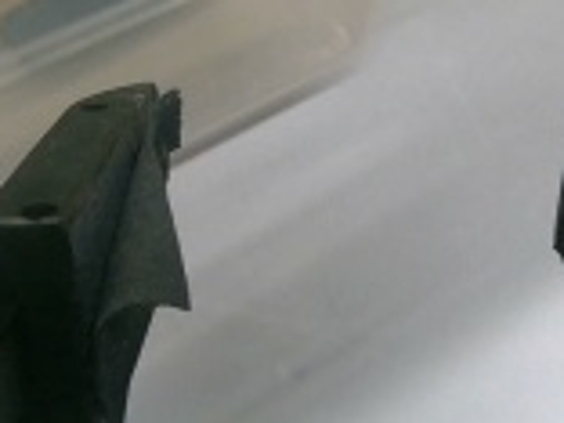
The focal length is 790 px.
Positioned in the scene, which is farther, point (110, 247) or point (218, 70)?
point (218, 70)

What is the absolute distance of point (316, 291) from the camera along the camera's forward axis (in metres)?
0.205

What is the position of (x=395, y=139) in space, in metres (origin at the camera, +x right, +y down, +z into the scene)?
(0.033, -0.021, 0.228)

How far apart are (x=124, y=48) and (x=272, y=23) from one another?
0.134ft

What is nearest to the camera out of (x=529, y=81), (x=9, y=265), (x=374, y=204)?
(x=9, y=265)

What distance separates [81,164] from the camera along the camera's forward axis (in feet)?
0.295

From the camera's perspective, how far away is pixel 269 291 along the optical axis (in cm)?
20.5

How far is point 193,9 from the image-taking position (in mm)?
163

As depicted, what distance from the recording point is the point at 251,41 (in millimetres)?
186

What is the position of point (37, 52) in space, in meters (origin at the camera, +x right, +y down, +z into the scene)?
(-0.045, -0.029, 0.146)

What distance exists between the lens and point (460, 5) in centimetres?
25.3

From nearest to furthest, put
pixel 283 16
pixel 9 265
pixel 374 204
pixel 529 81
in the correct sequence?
pixel 9 265, pixel 283 16, pixel 374 204, pixel 529 81

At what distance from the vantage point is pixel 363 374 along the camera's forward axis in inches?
7.70

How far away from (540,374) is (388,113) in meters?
0.086

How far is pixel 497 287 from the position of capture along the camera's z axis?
0.681 feet

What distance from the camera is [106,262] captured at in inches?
3.57

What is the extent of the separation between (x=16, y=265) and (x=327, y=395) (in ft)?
0.413

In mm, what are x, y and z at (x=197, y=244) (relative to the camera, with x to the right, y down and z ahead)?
(-22, 9, 210)

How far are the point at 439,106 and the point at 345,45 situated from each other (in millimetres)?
38

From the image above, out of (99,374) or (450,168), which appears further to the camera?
(450,168)

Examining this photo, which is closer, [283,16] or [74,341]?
[74,341]

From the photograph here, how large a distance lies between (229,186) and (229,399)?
5.9 centimetres

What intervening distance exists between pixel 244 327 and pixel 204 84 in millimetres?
61
